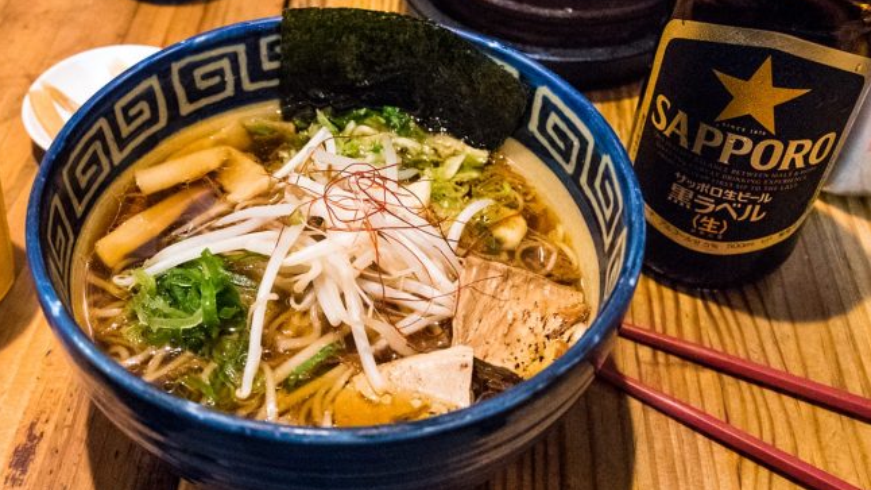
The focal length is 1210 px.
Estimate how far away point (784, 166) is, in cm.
42.2
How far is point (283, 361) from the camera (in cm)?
40.7
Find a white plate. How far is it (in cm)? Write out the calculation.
Location: (81, 78)
Opposite edges: (23, 119), (148, 45)
Size in the image = √((148 - 23)² + (119 - 45)²) = 145 px
Actual size ≈ 6.6 cm
Distance = focal length · actual size / size in the image = 1210 · 6.6 / 145 = 55.1 cm
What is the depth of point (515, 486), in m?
0.406
